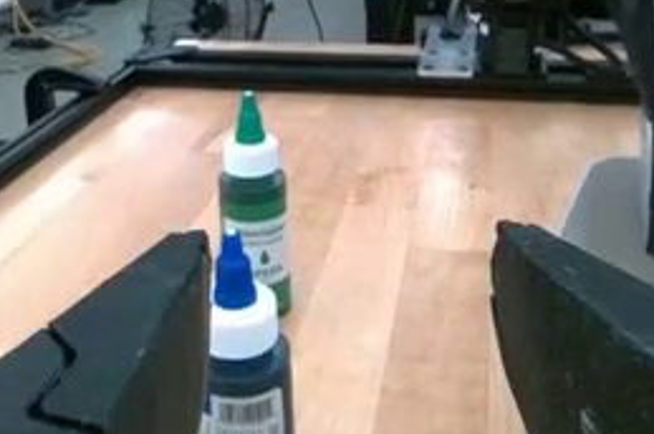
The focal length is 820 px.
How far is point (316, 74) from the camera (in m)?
0.795
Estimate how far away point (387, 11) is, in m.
1.212
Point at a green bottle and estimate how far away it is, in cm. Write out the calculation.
Position in the image: (253, 172)
Opposite edges: (220, 204), (286, 202)
Size in the image = sqrt((286 - 220)^2 + (204 - 202)^2) = 66 px
Actual size: about 3.3 cm
Depth = focal length * actual size / size in the image = 820 * 3.3 / 66 = 41.0 cm
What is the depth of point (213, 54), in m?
0.882
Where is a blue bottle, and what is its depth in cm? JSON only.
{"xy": [248, 422], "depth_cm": 27.7}
